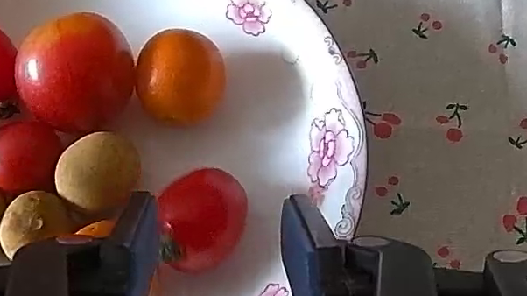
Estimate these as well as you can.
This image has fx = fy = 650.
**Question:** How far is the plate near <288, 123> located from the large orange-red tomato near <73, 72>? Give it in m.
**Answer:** around 0.077m

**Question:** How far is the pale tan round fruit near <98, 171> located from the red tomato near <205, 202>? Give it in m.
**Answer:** around 0.037m

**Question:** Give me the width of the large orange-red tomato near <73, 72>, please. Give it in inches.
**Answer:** around 1.7in

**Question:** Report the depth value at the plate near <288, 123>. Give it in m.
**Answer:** around 0.229m

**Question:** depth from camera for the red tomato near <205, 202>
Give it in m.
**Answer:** around 0.199m

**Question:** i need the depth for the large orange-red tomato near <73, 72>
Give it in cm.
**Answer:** around 21.7cm

